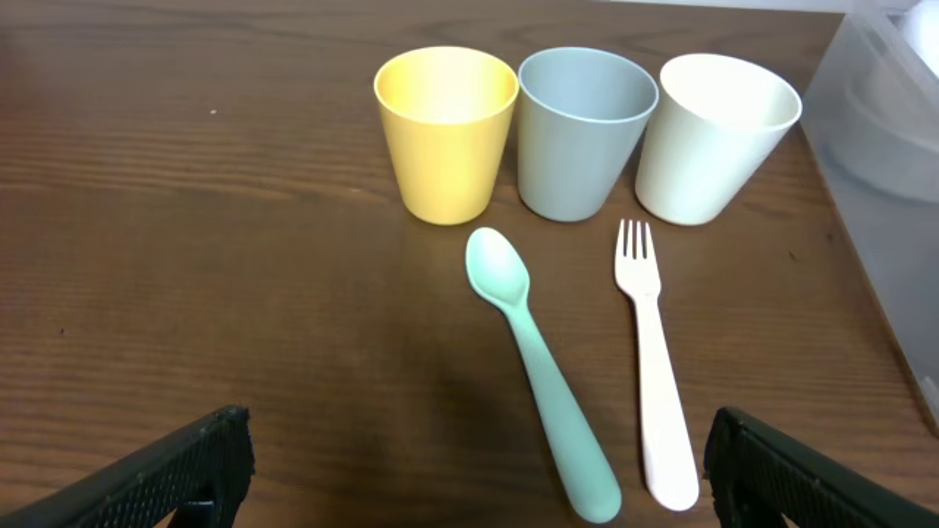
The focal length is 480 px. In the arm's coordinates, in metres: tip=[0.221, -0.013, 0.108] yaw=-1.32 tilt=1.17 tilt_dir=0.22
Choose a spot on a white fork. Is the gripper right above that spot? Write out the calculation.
White fork: pixel (669, 470)
Where the gripper would land: below the image
Gap right in the image ≈ 0.091 m
Gap up in the image ≈ 0.029 m
Image right, in the arm's axes = (cos(yaw), sin(yaw)) = (cos(-1.32), sin(-1.32)) = (0.248, -0.969)
Image up, in the arm's axes = (-sin(yaw), cos(yaw)) = (0.969, 0.248)
Move = gap right × image right + gap up × image up = 0.091 × (0.248, -0.969) + 0.029 × (0.969, 0.248) = (0.051, -0.081) m
Goal = tip + move = (0.221, -0.013) + (0.051, -0.081) = (0.272, -0.094) m
Distance to move = √(0.051² + (-0.081)²) = 0.096 m
Lined up (within 0.02 m)? 0.096 ≥ 0.02, so no
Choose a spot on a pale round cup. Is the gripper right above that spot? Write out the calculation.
Pale round cup: pixel (741, 104)
Where the gripper would land: below the image
Gap right in the image ≈ 0.167 m
Gap up in the image ≈ 0.227 m
Image right, in the arm's axes = (cos(yaw), sin(yaw)) = (cos(-1.32), sin(-1.32)) = (0.248, -0.969)
Image up, in the arm's axes = (-sin(yaw), cos(yaw)) = (0.969, 0.248)
Move = gap right × image right + gap up × image up = 0.167 × (0.248, -0.969) + 0.227 × (0.969, 0.248) = (0.261, -0.106) m
Goal = tip + move = (0.221, -0.013) + (0.261, -0.106) = (0.482, -0.119) m
Distance to move = √(0.261² + (-0.106)²) = 0.282 m
Lined up (within 0.02 m)? 0.282 ≥ 0.02, so no
